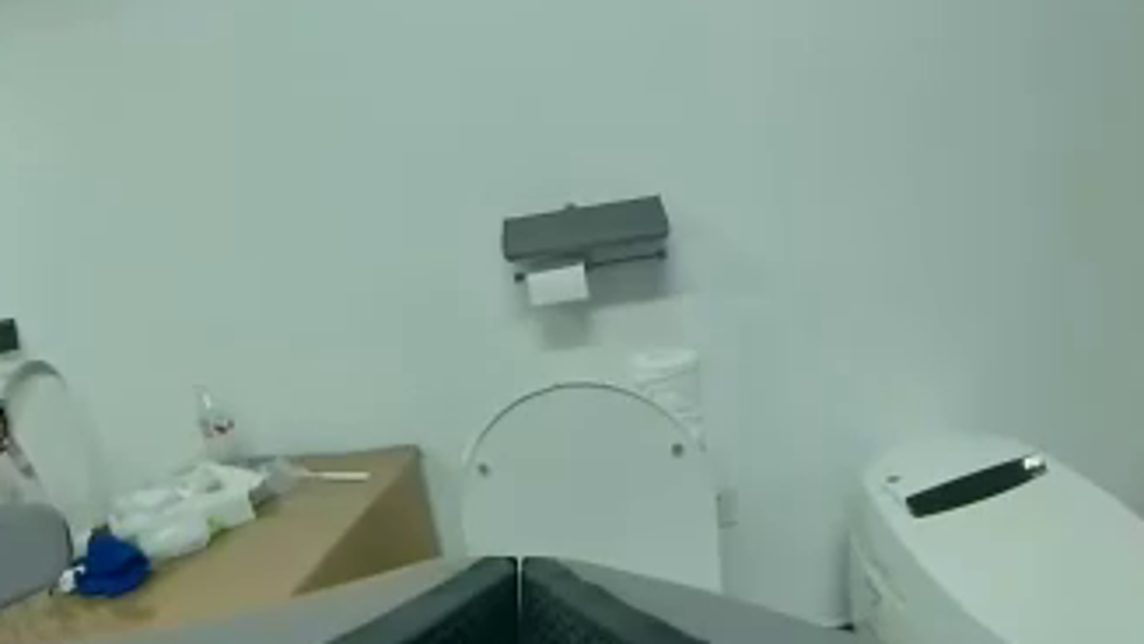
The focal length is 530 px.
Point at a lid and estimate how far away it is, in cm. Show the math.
Pixel: (578, 470)
Edges: (468, 458), (711, 493)
Size in the image = √((711 - 468)² + (493 - 458)²) = 246 px
True size ≈ 34.9 cm
Depth = focal length · true size / size in the image = 530 · 34.9 / 246 = 75.2 cm
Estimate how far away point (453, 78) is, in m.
0.981
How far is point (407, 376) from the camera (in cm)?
107.1
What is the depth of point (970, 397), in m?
0.892
